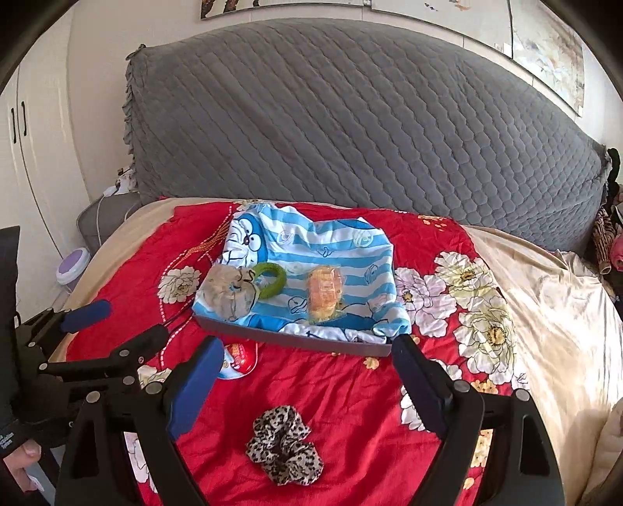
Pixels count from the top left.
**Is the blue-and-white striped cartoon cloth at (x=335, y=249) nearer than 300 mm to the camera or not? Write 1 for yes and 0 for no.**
0

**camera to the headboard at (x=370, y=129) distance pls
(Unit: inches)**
About 21.5 in

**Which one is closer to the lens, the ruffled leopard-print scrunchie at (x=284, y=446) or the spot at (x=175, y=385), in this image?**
The spot at (x=175, y=385)

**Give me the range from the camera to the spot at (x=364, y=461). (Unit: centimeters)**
About 20.8 cm

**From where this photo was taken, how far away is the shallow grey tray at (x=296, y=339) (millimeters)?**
About 319 mm

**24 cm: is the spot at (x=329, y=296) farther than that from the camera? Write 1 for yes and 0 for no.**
1

